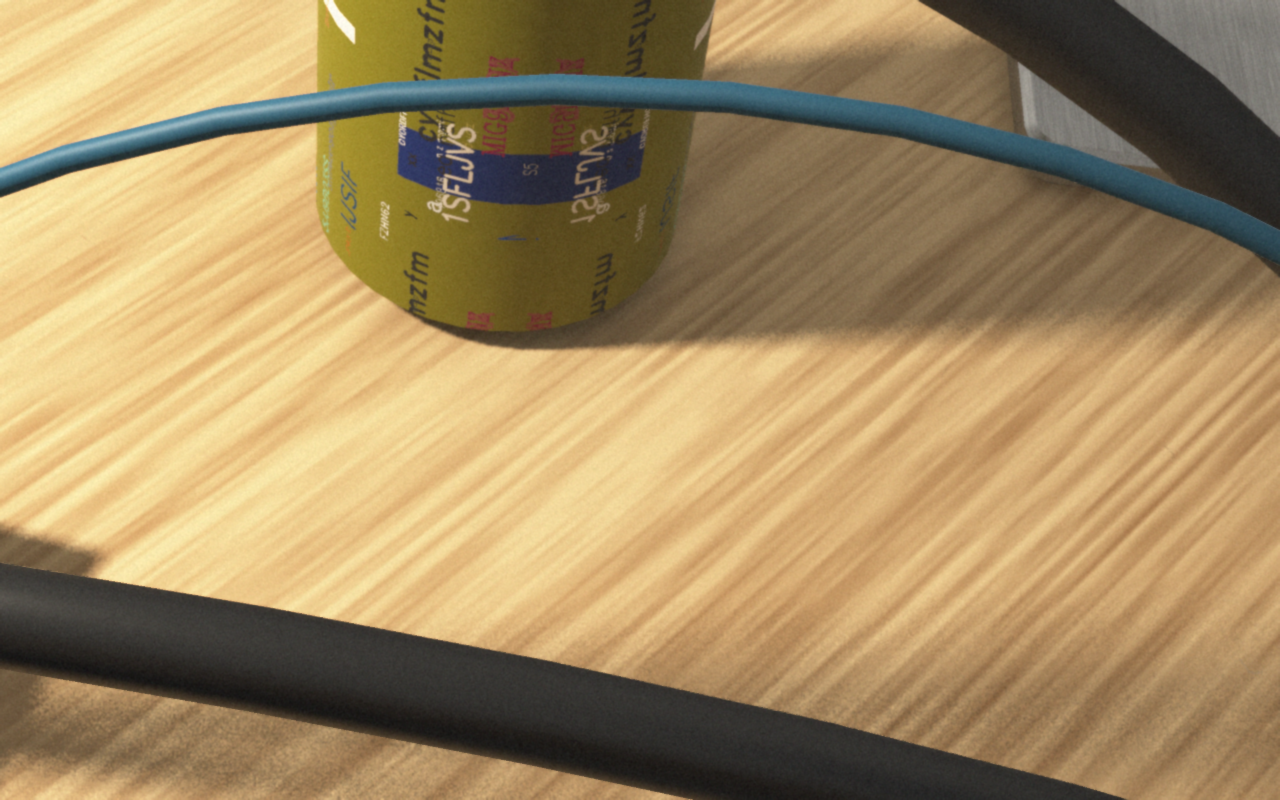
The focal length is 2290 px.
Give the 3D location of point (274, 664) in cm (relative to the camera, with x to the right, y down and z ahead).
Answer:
(-3.1, 2.2, 19.1)

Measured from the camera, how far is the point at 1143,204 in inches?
10.11

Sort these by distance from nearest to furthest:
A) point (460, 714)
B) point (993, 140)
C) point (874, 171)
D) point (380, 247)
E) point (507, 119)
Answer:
1. point (460, 714)
2. point (993, 140)
3. point (507, 119)
4. point (380, 247)
5. point (874, 171)

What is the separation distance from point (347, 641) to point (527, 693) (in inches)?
0.62

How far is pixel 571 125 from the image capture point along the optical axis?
41.9cm

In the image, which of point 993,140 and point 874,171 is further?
point 874,171

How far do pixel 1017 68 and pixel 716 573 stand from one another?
159mm

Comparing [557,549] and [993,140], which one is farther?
[557,549]

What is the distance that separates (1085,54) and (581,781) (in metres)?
0.169

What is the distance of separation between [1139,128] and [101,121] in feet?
0.875

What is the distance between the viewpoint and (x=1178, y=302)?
0.495m

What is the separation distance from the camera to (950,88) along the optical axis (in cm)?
53.2

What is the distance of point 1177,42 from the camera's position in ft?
1.750

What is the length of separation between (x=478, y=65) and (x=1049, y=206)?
0.523 ft

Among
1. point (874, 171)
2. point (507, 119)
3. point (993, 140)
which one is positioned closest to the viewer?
point (993, 140)

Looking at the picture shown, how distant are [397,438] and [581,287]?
47 mm

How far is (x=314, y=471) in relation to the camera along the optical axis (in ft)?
1.439

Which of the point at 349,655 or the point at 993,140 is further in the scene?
the point at 993,140

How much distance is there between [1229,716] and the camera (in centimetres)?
42.6

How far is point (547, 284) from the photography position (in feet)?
1.479

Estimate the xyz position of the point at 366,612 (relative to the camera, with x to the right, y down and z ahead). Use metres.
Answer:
(-0.050, 0.039, 0.419)

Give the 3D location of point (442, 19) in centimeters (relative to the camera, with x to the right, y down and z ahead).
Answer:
(-3.5, -6.7, 40.1)

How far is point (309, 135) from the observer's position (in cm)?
49.8
